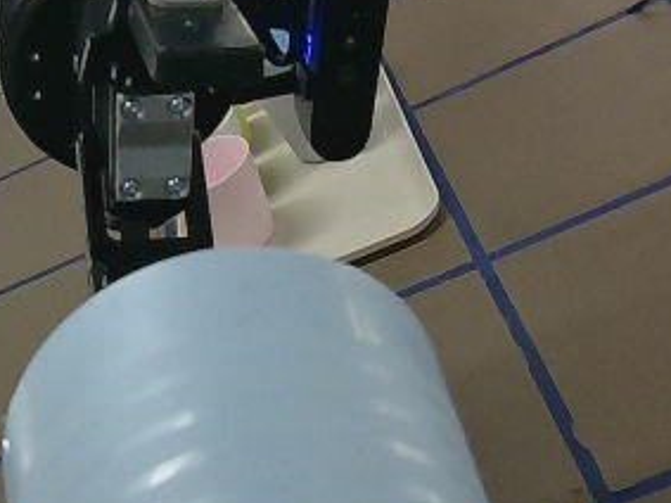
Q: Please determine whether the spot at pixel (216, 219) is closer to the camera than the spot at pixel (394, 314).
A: No.
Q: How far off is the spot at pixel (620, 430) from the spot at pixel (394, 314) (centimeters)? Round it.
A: The Euclidean distance from the spot at pixel (394, 314) to the spot at pixel (620, 430) measures 52 centimeters.
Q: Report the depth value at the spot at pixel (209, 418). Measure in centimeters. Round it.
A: The distance between the lens and the spot at pixel (209, 418) is 13 centimeters.
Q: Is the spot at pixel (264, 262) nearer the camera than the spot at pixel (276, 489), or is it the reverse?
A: Comparing how far the spot at pixel (264, 262) and the spot at pixel (276, 489) are from the camera, the nearer is the spot at pixel (276, 489).
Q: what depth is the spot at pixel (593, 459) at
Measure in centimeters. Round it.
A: The camera is separated from the spot at pixel (593, 459) by 64 centimeters.
